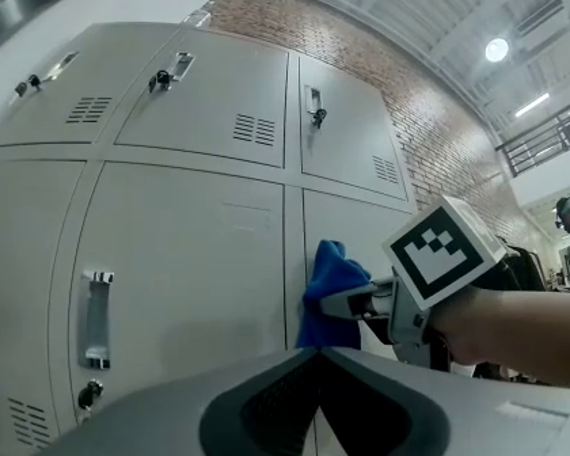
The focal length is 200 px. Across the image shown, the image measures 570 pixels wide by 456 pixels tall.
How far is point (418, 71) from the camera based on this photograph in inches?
134.78

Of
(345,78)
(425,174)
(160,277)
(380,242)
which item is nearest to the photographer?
(160,277)

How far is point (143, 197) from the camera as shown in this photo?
253 millimetres

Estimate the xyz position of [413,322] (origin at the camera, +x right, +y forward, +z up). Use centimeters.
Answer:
(10.7, 13.9, -7.9)

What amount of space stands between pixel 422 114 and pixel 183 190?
3717mm

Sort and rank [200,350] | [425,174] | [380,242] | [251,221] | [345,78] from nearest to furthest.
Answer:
[200,350]
[251,221]
[380,242]
[345,78]
[425,174]

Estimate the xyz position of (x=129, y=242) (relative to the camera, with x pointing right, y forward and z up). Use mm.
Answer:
(-190, 227, -13)

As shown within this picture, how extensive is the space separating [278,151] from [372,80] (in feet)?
10.71

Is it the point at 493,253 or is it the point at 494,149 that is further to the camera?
the point at 494,149

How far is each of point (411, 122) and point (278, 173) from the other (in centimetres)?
303.8

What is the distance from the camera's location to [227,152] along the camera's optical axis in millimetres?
318

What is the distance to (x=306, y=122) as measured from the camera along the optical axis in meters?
0.41

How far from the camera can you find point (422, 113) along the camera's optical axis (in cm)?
264.2

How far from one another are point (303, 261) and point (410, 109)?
136.52 inches

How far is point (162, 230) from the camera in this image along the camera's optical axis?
244mm

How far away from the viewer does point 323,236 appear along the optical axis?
12.10 inches

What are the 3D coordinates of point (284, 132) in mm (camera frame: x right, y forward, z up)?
(-5, 375, 180)

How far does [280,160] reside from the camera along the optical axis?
1.126 ft

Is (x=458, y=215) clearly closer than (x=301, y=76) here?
Yes

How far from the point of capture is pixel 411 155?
205.0 centimetres

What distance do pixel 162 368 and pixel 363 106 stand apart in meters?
0.70

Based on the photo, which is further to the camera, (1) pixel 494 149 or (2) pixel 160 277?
(1) pixel 494 149

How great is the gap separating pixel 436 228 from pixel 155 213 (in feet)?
1.00
